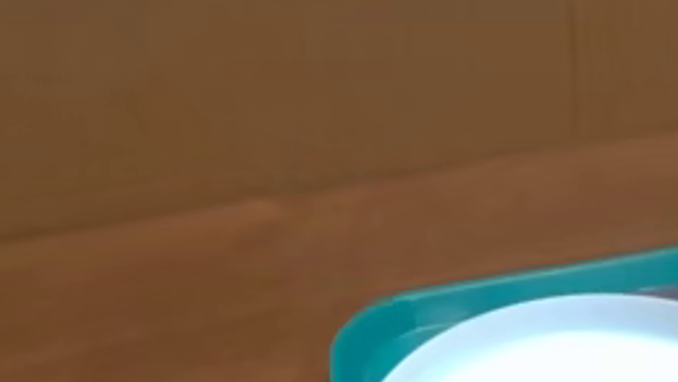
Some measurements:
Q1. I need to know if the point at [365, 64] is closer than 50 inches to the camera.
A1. yes

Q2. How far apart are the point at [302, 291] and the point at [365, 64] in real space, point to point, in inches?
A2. 7.1 inches

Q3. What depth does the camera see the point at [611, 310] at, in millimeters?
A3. 371 millimeters

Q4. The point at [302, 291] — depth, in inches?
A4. 19.1 inches

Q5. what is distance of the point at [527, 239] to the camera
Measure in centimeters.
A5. 49.1 centimeters

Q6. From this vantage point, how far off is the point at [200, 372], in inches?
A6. 16.9 inches

